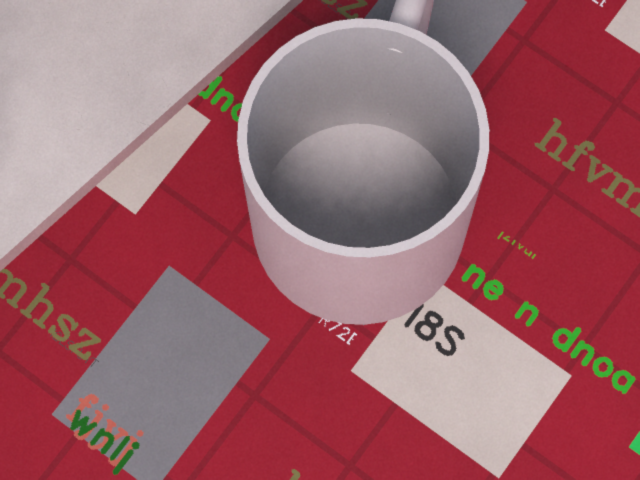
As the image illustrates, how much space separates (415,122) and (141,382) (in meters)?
0.136

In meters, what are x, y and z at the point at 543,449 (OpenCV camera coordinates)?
(0.079, 0.074, 0.574)

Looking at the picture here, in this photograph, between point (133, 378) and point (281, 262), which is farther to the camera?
point (133, 378)

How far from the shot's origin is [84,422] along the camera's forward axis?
0.578 metres

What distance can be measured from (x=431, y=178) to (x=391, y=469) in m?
0.108

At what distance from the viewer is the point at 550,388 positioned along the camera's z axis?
1.903ft

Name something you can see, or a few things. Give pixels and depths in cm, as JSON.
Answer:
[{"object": "mug", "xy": [362, 165], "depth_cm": 59.9}]

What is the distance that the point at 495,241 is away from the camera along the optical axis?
595 millimetres

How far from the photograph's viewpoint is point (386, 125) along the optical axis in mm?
601

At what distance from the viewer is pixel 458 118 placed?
539mm

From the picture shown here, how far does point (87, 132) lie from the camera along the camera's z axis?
0.597 meters

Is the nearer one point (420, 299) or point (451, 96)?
point (451, 96)

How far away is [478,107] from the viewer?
50.8 centimetres

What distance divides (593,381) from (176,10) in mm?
206

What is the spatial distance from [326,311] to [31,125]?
0.426 feet

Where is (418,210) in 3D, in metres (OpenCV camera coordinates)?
(0.036, -0.011, 0.594)

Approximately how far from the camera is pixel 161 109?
0.599 m
